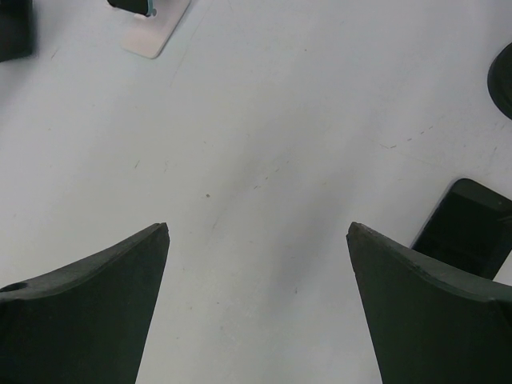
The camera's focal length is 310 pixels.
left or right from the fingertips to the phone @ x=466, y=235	right
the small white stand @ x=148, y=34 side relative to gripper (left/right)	left
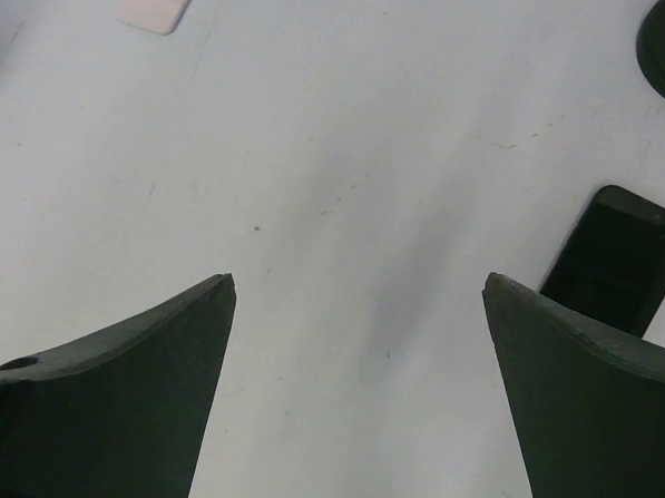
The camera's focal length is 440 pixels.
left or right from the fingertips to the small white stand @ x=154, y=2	left
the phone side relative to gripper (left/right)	right
